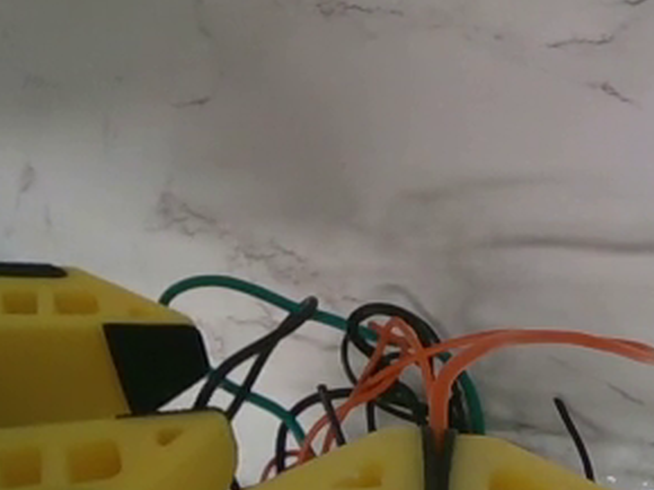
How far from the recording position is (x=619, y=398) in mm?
207

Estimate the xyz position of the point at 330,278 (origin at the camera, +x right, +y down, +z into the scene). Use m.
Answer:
(0.001, 0.009, 0.262)

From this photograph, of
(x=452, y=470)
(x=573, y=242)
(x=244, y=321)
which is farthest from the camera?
(x=244, y=321)

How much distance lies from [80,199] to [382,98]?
0.147m

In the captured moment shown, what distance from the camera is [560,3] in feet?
0.650

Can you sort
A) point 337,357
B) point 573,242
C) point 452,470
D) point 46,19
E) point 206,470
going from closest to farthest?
point 452,470
point 206,470
point 573,242
point 337,357
point 46,19

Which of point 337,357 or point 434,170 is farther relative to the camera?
point 337,357

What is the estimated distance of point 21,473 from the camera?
0.171 metres

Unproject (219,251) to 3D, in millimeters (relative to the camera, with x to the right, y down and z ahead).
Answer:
(-33, 1, 292)

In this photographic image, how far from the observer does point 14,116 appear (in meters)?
0.360

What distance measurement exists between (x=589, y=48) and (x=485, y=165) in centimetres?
4.0

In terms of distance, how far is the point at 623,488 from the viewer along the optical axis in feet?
0.690

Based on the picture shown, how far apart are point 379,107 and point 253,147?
51mm

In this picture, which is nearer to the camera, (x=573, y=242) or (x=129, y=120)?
(x=573, y=242)

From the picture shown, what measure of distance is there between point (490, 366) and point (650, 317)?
0.047m

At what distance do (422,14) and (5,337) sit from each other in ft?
0.404

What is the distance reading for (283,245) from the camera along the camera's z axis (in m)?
0.272

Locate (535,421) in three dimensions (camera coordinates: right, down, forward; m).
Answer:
(0.052, 0.043, 0.223)

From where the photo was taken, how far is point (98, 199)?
0.332m

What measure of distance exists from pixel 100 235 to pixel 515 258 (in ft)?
0.564

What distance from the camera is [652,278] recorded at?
0.196 m

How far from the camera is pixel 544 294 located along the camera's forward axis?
0.215 metres
